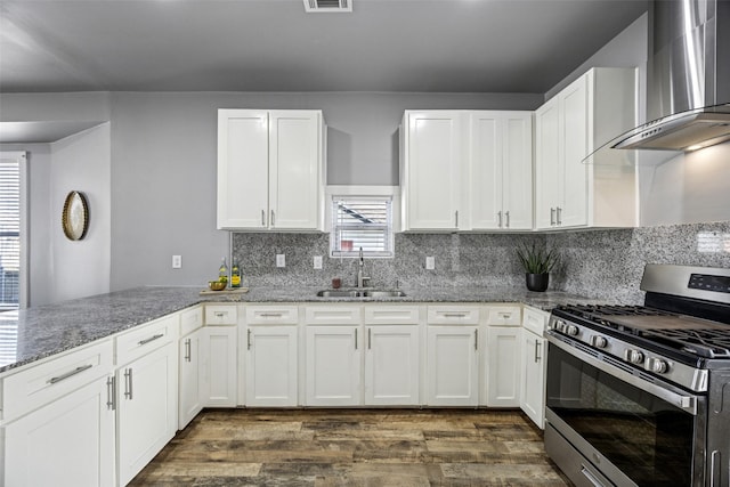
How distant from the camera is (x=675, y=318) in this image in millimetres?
1931

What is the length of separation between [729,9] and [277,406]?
328cm

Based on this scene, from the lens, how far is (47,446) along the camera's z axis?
146 centimetres

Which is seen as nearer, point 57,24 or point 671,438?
point 671,438

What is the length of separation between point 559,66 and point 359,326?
2.48 meters

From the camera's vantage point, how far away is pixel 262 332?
9.71 feet

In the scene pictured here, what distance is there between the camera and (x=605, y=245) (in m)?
2.78

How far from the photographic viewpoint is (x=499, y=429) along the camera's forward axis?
2.75m

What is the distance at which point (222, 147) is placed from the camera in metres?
3.19

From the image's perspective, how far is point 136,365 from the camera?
80.9 inches

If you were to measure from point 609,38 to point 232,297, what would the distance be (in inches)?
124

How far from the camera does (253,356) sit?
116 inches

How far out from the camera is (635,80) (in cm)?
244

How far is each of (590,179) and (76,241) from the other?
165 inches

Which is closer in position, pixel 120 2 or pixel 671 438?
pixel 671 438

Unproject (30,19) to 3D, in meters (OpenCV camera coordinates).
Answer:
(-2.03, -1.36, 2.46)

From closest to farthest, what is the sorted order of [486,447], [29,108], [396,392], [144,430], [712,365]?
[712,365]
[144,430]
[486,447]
[396,392]
[29,108]

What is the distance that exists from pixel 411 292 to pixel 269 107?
2.04 meters

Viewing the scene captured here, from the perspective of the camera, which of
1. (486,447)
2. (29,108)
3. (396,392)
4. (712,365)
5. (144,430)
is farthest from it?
(29,108)

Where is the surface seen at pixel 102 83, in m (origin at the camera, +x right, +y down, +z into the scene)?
(-2.22, -1.35, 3.41)

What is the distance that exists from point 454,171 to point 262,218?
1.56 meters

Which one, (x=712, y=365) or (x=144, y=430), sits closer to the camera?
(x=712, y=365)

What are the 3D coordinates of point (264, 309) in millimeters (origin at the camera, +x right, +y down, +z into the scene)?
(-739, 484, 2961)
